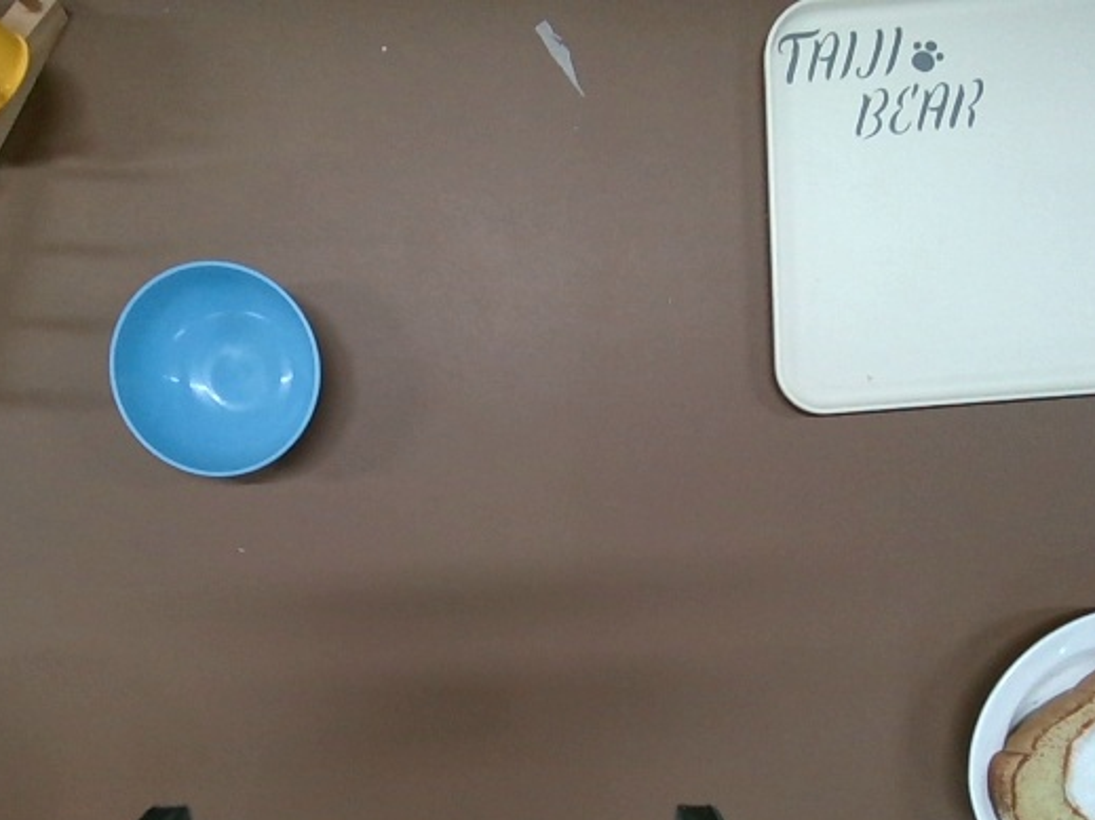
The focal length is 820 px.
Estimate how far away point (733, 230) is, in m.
0.545
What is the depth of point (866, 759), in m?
0.590
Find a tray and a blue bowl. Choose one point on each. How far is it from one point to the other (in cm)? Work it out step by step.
Tray: pixel (961, 146), depth ≈ 53.5 cm
Blue bowl: pixel (216, 363), depth ≈ 55.7 cm
Offset in the image plane ≈ 51.7 cm
Depth offset = 55.7 - 53.5 = 2.2 cm
Distance = sqrt(offset in the image plane^2 + depth offset^2) = sqrt(51.7^2 + 2.2^2) = 51.7 cm
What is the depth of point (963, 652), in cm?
57.8
